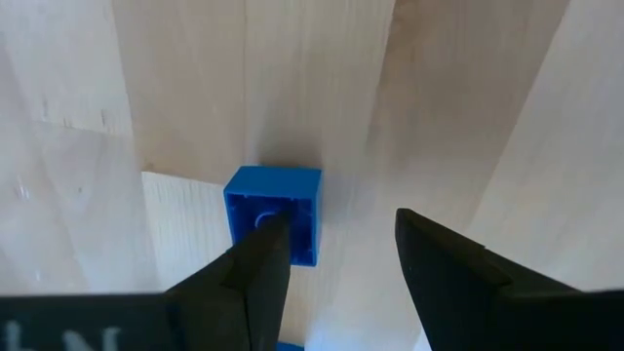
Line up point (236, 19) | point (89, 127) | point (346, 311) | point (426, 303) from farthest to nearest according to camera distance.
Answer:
point (346, 311)
point (89, 127)
point (236, 19)
point (426, 303)

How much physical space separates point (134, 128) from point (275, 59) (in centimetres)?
6.9

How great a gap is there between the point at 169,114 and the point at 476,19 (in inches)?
4.61

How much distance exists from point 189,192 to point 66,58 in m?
0.071

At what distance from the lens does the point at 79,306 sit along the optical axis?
0.033m

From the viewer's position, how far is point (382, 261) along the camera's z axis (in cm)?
14.8

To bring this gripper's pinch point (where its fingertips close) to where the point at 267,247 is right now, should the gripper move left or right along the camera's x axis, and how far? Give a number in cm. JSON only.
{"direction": "left", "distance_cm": 2.2}

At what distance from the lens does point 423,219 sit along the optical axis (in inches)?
3.77

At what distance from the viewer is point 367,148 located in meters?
0.123

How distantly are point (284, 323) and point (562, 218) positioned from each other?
145mm

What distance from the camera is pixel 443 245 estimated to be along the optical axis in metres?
0.077

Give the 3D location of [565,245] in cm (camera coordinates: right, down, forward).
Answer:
(10.8, 3.1, 13.3)

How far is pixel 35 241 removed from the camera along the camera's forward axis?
176mm

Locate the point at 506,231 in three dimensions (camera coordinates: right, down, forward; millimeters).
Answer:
(82, 25, 133)

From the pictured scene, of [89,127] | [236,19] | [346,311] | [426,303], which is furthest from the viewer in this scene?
[346,311]

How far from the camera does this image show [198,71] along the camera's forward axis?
0.387 feet

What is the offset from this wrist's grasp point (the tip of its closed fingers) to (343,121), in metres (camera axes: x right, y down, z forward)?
(0.001, -0.038, 0.011)

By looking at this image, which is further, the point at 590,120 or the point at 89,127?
the point at 89,127

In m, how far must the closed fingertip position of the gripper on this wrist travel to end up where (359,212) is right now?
0.030

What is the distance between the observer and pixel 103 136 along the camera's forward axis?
0.137m

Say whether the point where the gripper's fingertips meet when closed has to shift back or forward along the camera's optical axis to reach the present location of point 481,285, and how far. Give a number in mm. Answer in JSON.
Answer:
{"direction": "back", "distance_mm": 49}

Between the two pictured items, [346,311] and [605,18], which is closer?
[605,18]

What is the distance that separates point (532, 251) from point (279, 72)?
0.430ft

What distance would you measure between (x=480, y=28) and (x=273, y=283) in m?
0.100

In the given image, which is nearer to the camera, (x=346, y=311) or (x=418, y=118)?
(x=418, y=118)

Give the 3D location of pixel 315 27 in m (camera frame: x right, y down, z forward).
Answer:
(0.000, -0.049, 0.106)

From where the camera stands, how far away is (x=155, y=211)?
0.502 feet
